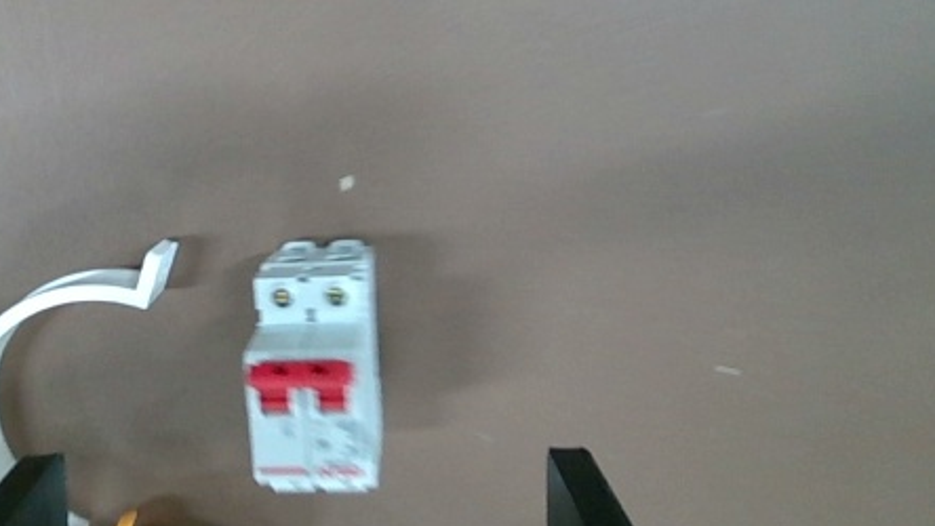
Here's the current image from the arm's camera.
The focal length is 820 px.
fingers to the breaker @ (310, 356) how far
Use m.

0.085 meters in a straight line.

